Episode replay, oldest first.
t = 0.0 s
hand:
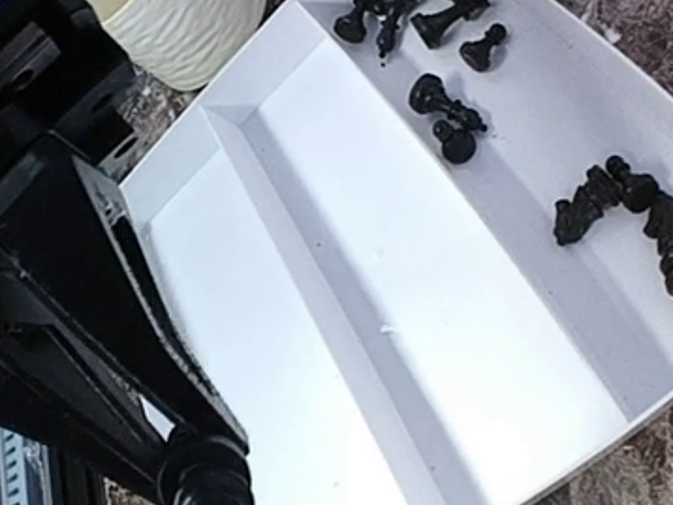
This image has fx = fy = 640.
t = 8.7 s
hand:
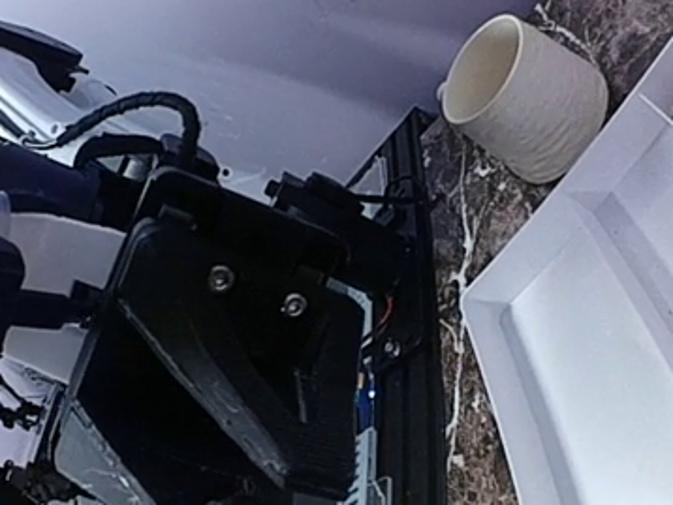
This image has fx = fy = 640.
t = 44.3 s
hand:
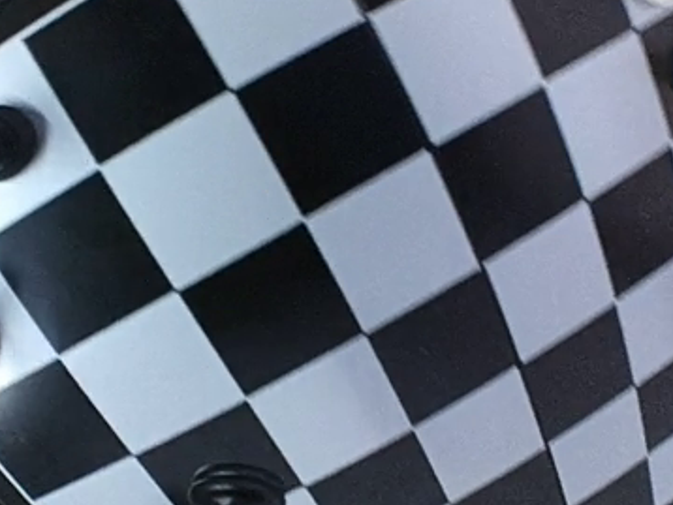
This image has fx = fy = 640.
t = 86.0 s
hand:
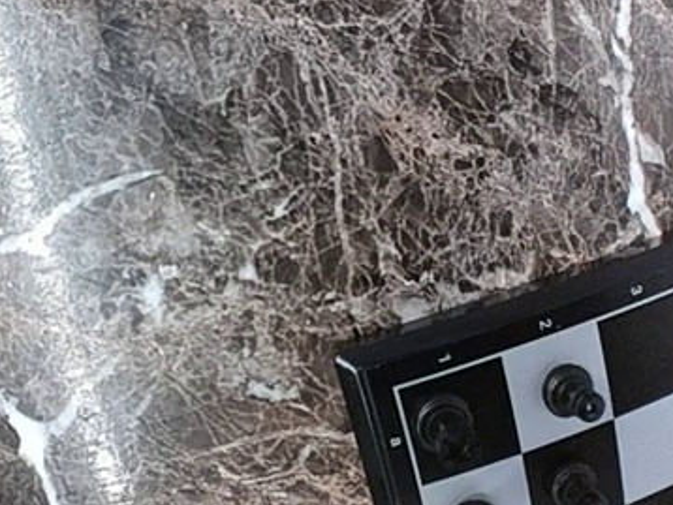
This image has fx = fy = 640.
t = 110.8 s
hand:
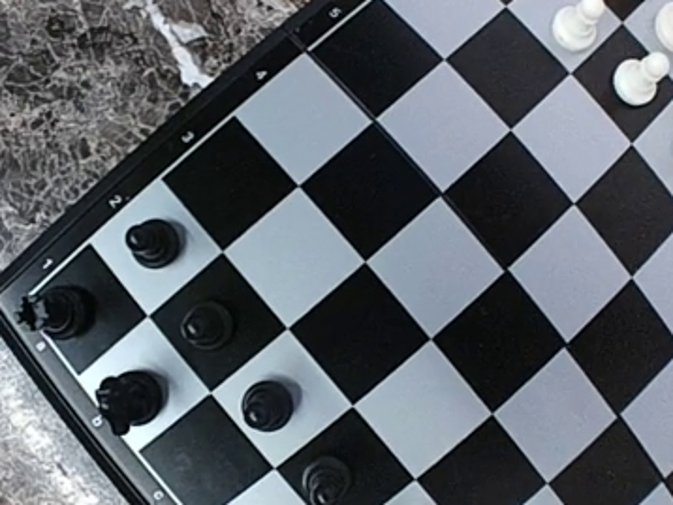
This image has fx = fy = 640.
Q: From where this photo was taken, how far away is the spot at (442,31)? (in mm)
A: 207 millimeters.
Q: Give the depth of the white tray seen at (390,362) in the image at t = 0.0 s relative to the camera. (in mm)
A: 275 millimeters.
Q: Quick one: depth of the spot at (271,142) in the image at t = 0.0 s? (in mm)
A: 353 millimeters.
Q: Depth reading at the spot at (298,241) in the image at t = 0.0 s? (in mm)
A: 318 millimeters.
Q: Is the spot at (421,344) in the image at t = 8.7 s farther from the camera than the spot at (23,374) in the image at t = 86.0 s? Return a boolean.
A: True
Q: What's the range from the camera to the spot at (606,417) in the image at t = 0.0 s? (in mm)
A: 217 millimeters.
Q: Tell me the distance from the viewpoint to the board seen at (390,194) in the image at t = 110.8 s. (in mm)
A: 202 millimeters.
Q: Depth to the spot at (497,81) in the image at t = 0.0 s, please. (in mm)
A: 282 millimeters.
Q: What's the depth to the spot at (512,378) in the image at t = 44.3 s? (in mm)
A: 164 millimeters.
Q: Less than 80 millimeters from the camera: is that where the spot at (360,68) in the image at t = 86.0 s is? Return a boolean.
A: False
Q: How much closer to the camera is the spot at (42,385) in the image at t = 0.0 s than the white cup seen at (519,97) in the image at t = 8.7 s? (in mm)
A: 286 millimeters.
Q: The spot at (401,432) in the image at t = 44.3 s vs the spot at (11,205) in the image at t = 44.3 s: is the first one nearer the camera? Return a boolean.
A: False
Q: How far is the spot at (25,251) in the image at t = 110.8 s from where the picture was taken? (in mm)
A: 200 millimeters.
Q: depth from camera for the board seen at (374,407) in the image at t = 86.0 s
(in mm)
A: 181 millimeters.
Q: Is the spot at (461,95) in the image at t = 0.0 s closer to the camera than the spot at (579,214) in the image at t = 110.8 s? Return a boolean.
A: False
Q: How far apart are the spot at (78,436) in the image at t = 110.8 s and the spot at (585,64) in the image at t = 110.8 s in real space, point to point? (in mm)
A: 213 millimeters.
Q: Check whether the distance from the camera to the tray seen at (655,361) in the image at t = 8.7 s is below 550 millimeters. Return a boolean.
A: True
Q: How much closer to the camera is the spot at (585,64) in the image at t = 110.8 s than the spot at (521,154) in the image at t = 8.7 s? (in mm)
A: 228 millimeters.
